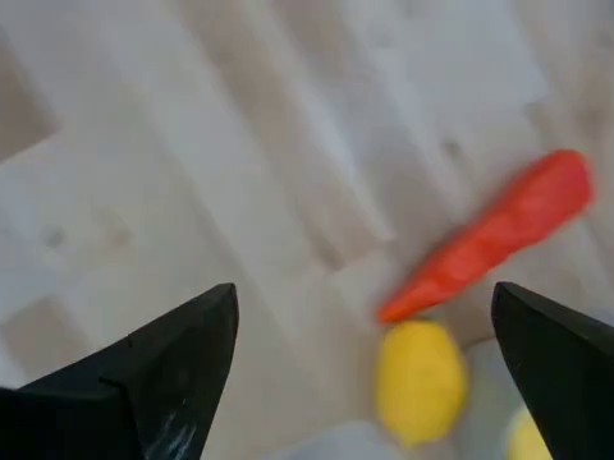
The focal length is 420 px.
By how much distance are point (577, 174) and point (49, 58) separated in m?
0.293

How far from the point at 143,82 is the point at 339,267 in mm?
152

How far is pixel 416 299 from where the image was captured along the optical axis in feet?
0.742

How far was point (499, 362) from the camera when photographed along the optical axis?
0.695 ft

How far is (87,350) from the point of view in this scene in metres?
0.238

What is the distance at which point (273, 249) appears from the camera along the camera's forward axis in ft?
0.792

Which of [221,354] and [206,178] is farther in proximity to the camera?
[206,178]

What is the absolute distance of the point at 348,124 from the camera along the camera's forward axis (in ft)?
0.790

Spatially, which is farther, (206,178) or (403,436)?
(206,178)

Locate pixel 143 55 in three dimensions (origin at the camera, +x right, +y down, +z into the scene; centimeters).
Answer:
(-9.0, -9.7, 23.3)

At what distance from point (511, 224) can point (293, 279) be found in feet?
0.409

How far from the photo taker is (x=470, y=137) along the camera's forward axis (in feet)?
0.804

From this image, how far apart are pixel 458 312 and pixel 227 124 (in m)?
0.177

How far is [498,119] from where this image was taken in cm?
24.6

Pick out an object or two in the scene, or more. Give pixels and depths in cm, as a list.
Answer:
- red pepper [490, 249]: 22.0 cm

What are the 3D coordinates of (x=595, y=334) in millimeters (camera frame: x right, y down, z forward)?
(52, 19, 72)

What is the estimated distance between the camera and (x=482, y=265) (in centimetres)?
22.2

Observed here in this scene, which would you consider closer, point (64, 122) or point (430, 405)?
point (430, 405)
